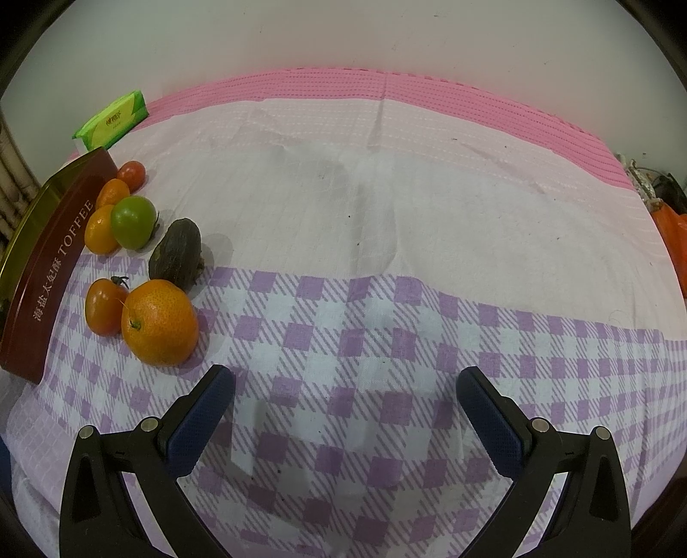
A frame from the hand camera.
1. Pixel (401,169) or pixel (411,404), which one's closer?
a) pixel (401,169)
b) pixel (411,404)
b
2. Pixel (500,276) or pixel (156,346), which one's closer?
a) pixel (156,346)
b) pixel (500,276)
a
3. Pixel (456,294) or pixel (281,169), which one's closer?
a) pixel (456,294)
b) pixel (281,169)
a
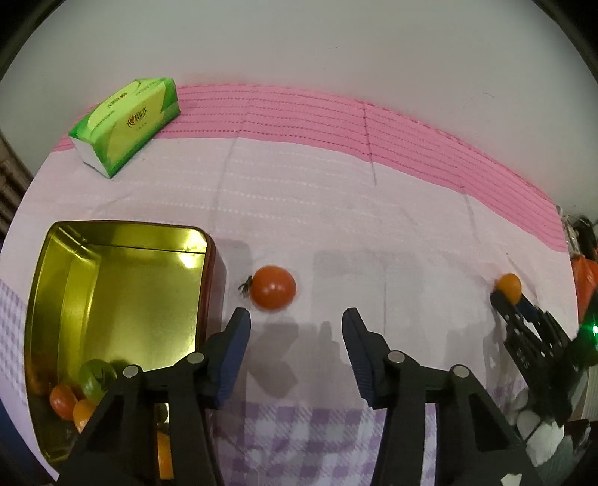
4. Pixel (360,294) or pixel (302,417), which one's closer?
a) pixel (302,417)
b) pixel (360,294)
a
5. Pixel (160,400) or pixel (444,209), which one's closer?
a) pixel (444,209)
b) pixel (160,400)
b
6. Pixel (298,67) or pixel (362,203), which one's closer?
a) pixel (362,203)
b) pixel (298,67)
a
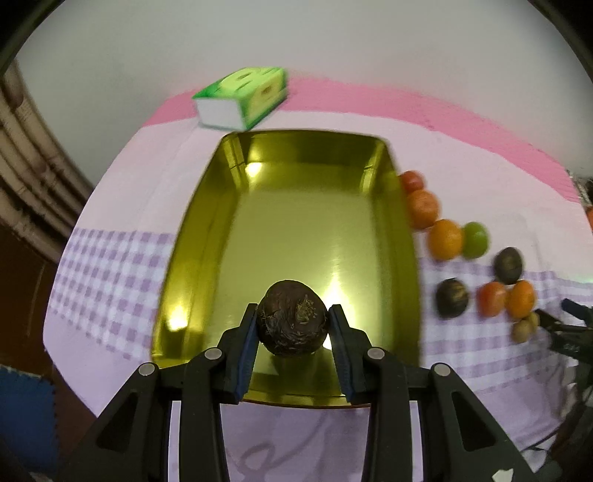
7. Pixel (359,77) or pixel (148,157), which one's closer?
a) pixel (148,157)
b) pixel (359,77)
a
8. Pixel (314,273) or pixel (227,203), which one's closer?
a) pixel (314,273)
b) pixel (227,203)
a
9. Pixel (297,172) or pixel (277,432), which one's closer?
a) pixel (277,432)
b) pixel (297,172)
a
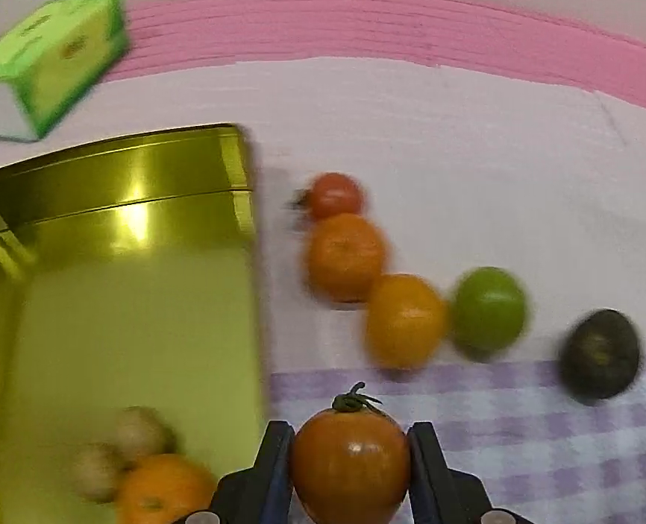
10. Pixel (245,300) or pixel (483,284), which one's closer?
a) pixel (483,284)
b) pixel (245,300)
a
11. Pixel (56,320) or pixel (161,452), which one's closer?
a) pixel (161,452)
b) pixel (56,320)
a
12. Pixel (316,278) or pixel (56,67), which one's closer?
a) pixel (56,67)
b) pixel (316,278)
b
